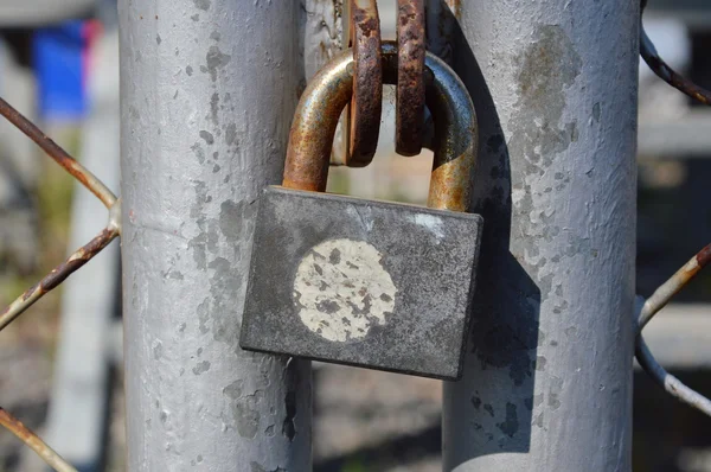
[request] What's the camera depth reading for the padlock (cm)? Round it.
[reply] 35
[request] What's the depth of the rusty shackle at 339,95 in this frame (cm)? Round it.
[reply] 35
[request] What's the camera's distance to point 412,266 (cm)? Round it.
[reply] 35
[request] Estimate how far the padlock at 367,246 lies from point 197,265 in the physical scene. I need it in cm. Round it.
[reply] 5
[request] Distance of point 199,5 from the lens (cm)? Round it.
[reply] 35
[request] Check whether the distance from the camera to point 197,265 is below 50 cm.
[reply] yes
